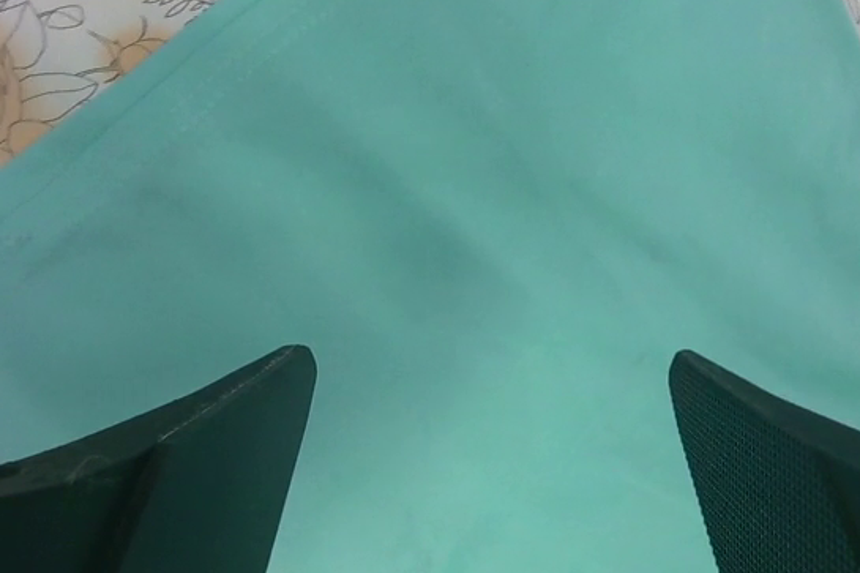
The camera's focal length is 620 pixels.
Straight-line range from the fingertips to the fabric seen at (485, 155): 3.5 inches.
